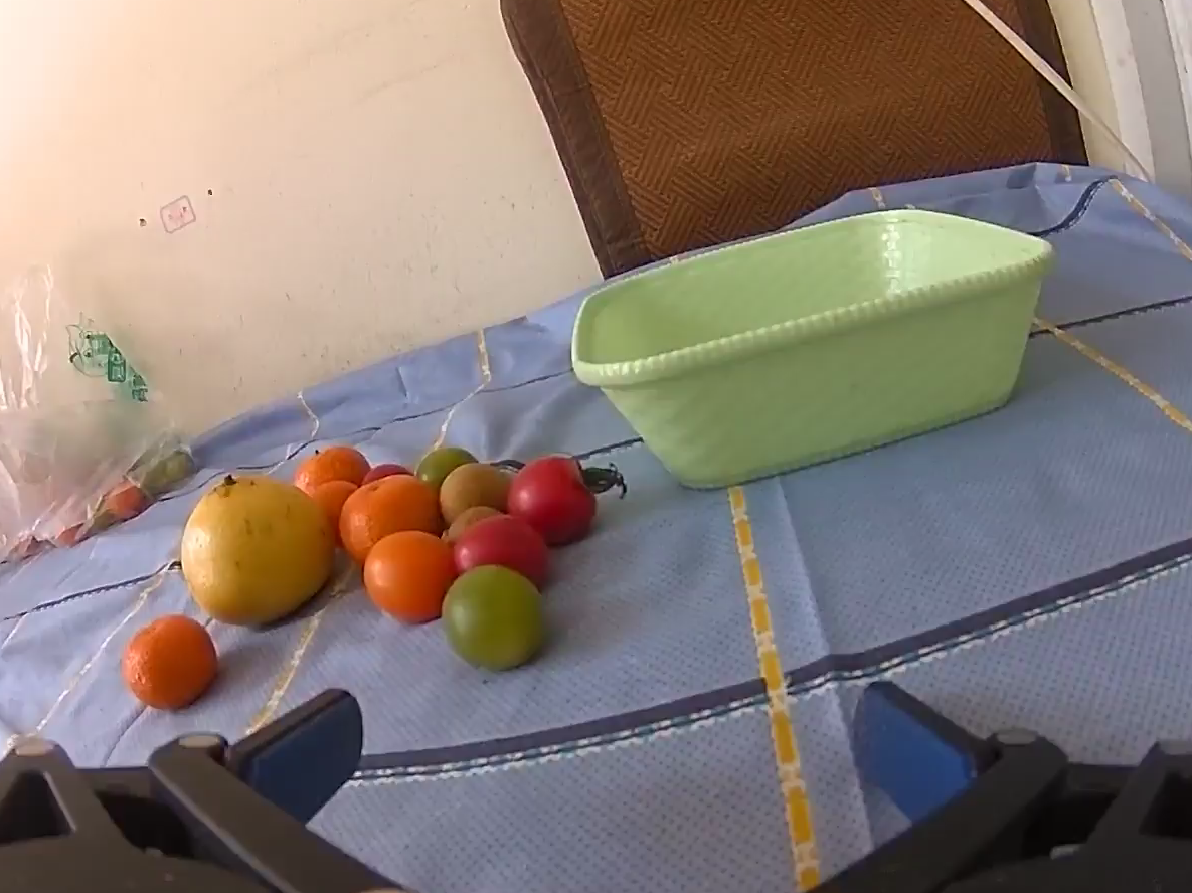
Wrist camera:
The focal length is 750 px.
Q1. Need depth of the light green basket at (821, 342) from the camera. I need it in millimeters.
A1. About 212 mm

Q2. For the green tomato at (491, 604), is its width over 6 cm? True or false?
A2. False

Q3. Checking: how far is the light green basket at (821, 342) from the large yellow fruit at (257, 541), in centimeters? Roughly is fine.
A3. About 21 cm

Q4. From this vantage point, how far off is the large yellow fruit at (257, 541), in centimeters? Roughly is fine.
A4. About 26 cm

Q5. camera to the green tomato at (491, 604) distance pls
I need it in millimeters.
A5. About 200 mm

